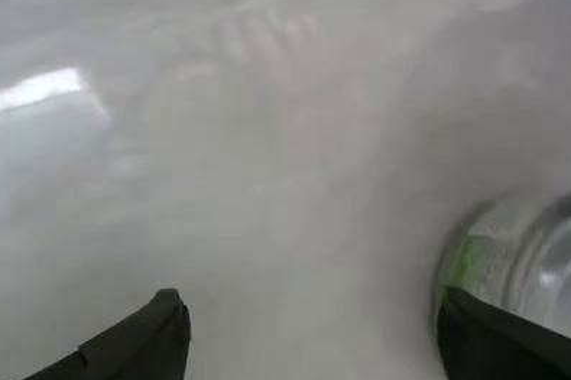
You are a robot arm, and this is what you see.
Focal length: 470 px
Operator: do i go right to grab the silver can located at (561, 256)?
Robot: yes
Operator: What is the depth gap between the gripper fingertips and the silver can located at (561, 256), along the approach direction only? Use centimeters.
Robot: about 4.0 centimeters
